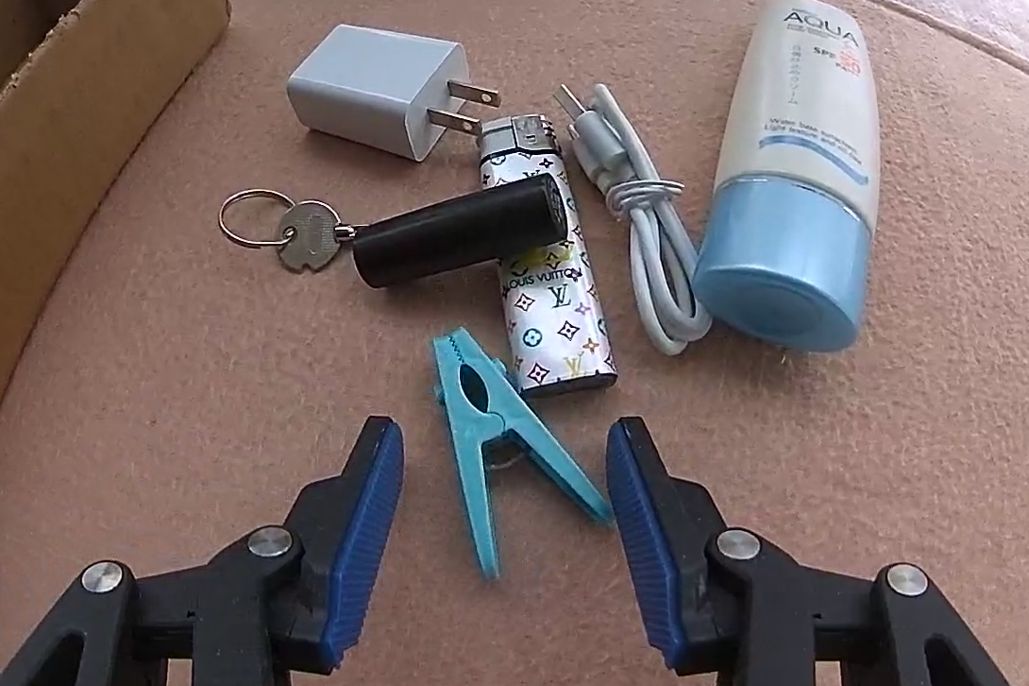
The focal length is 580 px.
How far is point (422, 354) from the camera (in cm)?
14.2
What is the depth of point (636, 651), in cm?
10.5
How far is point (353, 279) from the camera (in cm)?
15.4
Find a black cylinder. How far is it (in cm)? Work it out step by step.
Position in the image: (523, 215)
Endpoints: (450, 199), (467, 266)
Apparent span = sqrt((467 - 450)^2 + (266 - 199)^2) = 69 px
True span: about 1.6 cm
Distance = focal length * true span / apparent span = 580 * 1.6 / 69 = 13.4 cm
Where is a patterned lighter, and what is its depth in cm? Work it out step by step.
Position in the image: (554, 317)
Endpoints: (501, 262), (583, 246)
Apparent span = sqrt((583 - 501)^2 + (262 - 246)^2) = 84 px
True span: about 2.1 cm
Distance = focal length * true span / apparent span = 580 * 2.1 / 84 = 14.5 cm
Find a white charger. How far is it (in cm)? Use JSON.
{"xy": [392, 92], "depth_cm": 15.7}
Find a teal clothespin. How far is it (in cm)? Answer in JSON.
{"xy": [486, 411], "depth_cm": 11.9}
